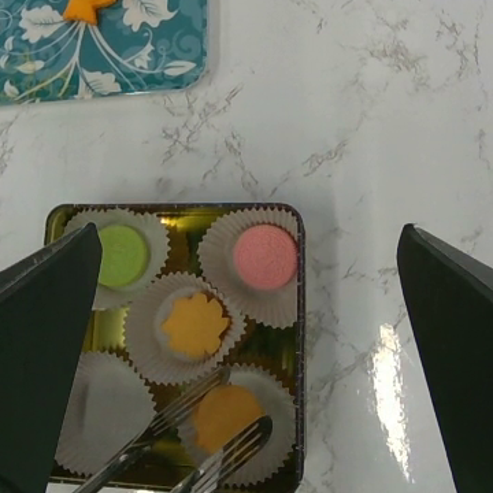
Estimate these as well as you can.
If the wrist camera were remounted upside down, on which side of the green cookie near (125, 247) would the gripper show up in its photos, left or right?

left

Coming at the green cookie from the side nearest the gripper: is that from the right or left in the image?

right

